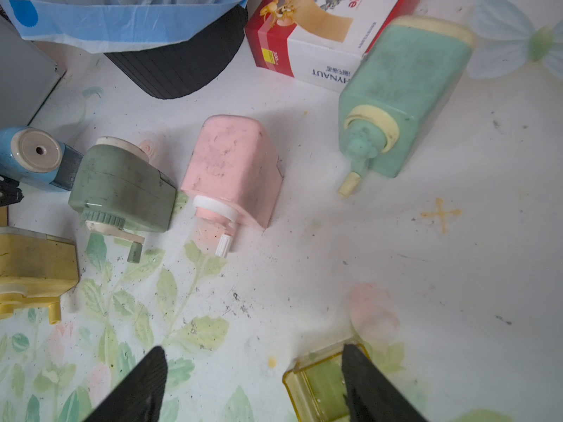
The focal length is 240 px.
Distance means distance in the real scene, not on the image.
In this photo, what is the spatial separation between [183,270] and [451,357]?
0.747ft

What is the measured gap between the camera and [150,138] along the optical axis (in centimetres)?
29.4

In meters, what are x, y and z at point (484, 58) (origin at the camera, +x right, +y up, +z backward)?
(0.168, 0.119, -0.228)

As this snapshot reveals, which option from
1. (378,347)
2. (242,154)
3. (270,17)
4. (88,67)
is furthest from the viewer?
(88,67)

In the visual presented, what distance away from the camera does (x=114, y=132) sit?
314 millimetres

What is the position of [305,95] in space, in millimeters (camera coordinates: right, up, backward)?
(23, 113, -258)

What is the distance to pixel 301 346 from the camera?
0.192m

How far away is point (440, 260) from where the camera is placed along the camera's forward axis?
19.1cm

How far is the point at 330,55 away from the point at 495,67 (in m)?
0.134

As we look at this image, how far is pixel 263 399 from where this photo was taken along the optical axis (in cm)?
18.6

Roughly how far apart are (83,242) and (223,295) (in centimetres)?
21.0

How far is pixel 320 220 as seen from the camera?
217mm

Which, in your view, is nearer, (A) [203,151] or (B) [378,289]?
(A) [203,151]

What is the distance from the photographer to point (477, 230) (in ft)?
0.629

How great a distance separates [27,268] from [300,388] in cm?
28.3

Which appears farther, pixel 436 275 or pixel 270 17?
pixel 270 17

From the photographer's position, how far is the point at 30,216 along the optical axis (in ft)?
1.013
